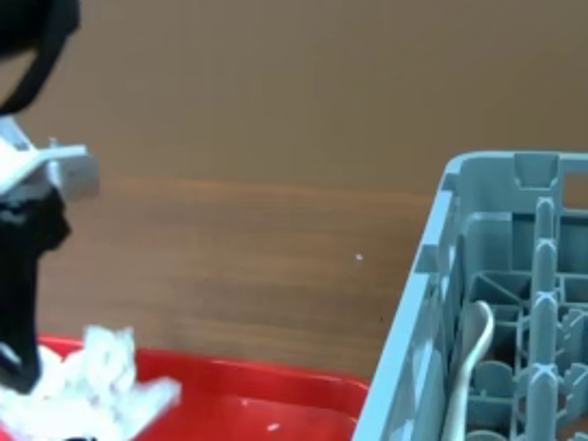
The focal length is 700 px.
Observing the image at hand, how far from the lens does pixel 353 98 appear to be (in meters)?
0.628

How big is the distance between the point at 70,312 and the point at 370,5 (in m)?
0.331

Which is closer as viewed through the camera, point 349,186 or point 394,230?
point 394,230

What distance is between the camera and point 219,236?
603 mm

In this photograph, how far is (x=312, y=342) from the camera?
1.469 feet

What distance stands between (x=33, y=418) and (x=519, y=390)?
0.250 meters

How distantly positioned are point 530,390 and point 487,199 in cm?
15.4

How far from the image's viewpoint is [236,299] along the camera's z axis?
50.8 centimetres

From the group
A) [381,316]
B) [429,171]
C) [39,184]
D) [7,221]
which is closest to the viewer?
[7,221]

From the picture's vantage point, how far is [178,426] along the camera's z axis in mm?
389

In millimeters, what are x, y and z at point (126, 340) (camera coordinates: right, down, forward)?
(-93, 69, 432)

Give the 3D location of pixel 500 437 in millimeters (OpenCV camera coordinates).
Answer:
(102, 108, 334)

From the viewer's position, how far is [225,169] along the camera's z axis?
710 mm

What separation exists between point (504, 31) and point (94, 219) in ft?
1.281

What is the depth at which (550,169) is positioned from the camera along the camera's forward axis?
16.72 inches

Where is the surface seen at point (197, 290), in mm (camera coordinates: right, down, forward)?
(-65, 50, 524)

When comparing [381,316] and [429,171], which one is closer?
[381,316]

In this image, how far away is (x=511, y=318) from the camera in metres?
0.418

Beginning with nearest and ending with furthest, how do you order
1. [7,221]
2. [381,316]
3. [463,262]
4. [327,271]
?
[7,221], [463,262], [381,316], [327,271]

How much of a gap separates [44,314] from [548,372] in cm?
35.1

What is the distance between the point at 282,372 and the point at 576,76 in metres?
0.343

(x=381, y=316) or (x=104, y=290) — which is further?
(x=104, y=290)

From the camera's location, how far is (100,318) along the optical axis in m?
0.506
